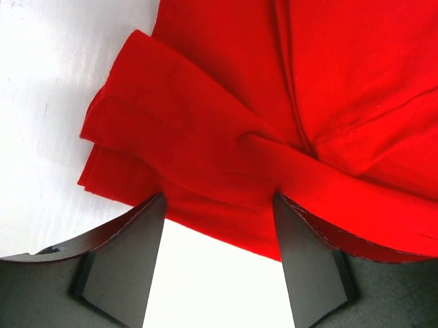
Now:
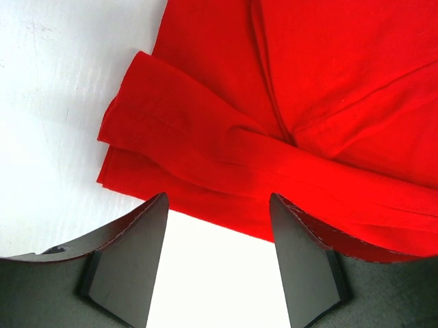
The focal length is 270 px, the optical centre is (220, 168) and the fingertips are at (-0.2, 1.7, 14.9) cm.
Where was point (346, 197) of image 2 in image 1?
[371, 219]
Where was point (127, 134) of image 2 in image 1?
[116, 132]
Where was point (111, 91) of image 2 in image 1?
[98, 82]
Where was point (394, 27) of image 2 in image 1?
out of view
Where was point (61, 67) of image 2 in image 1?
[37, 53]
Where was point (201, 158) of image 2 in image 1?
[204, 165]
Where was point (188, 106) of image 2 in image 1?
[192, 103]
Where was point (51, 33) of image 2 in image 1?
[23, 9]
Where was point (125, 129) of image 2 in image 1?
[113, 126]
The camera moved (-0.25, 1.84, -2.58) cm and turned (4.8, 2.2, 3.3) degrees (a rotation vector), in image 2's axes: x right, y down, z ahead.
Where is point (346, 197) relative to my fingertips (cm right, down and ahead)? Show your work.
Same point in image 1: (371, 219)
Lens distortion: small
Corrected for the turn = (371, 219) rotated by (-4.8, -2.2, -3.3) degrees = (364, 233)
Disparity in y = 233 - 197 = 36 px
Pixels from centre = 233 - 168 = 65 px
Depth = (focal length * move down - pixels from centre * move ahead) / disparity = (270 * 1.84 - 65 * (-2.58)) / 36 = (496.8 - (-167.7)) / 36 = 664.5 / 36 = 18.5 cm
Right of the camera = (x - centre x) * depth / focal length = (346 - 220) * 18.5 / 270 = 8.6 cm
Down from the camera = (y - centre y) * depth / focal length = (197 - 168) * 18.5 / 270 = 2.0 cm
Offset = (right, down, depth) - fingertips = (8.6, 2.0, 18.5) - (-0.2, 1.7, 14.9) = (8.8, 0.3, 3.6) cm
Between the fingers? no
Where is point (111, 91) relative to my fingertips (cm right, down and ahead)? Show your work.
Same point in image 1: (98, 82)
Lens distortion: small
Corrected for the turn = (98, 82) rotated by (-4.8, -2.2, -3.3) degrees = (84, 112)
Disparity in x = 84 - 111 = -27 px
Pixels from centre = 84 - 220 = -136 px
Depth = (focal length * move right - pixels from centre * move ahead) / disparity = (270 * (-0.25) - (-136) * (-2.58)) / (-27) = (-67.5 - 350.88) / (-27) = -418.38 / (-27) = 15.5 cm
Right of the camera = (x - centre x) * depth / focal length = (111 - 220) * 15.5 / 270 = -6.3 cm
Down from the camera = (y - centre y) * depth / focal length = (91 - 168) * 15.5 / 270 = -4.4 cm
Offset = (right, down, depth) - fingertips = (-6.3, -4.4, 15.5) - (-0.2, 1.7, 14.9) = (-6.1, -6.1, 0.6) cm
Between the fingers? no
